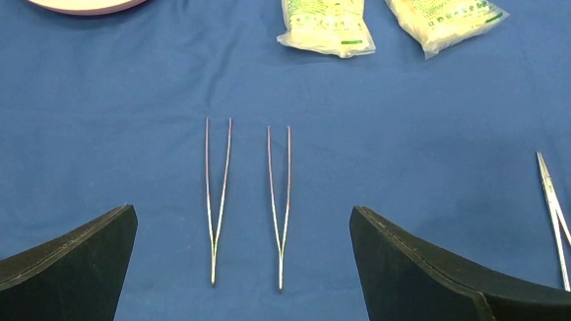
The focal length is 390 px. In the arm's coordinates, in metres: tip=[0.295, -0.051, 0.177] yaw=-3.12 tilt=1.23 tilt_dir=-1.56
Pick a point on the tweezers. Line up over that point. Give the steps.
Tweezers: pixel (554, 208)
Where the gripper would land: (248, 263)
Offset right in the image ≈ 0.247 m
Offset up in the image ≈ 0.042 m
Image right, in the arm's axes = (cos(yaw), sin(yaw)) = (cos(-3.12), sin(-3.12)) = (-1.000, -0.022)
Image up, in the arm's axes = (-sin(yaw), cos(yaw)) = (0.022, -1.000)
Move = offset right × image right + offset up × image up = 0.247 × (-1.000, -0.022) + 0.042 × (0.022, -1.000) = (-0.246, -0.047) m
Target = tip + move = (0.295, -0.051) + (-0.246, -0.047) = (0.049, -0.098) m
Length of the move = √((-0.246)² + (-0.047)²) = 0.250 m
Lined up already (within 0.02 m)? 0.250 ≥ 0.02, so no
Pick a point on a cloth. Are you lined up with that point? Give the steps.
Cloth: pixel (73, 116)
Where the gripper would land: (248, 263)
Offset right in the image ≈ -0.153 m
Offset up in the image ≈ 0.124 m
Image right, in the arm's axes = (cos(yaw), sin(yaw)) = (cos(-3.12), sin(-3.12)) = (-1.000, -0.022)
Image up, in the arm's axes = (-sin(yaw), cos(yaw)) = (0.022, -1.000)
Move = offset right × image right + offset up × image up = -0.153 × (-1.000, -0.022) + 0.124 × (0.022, -1.000) = (0.156, -0.121) m
Target = tip + move = (0.295, -0.051) + (0.156, -0.121) = (0.451, -0.172) m
Length of the move = √(0.156² + (-0.121)²) = 0.197 m
Lined up (within 0.02 m)? 0.197 ≥ 0.02, so no
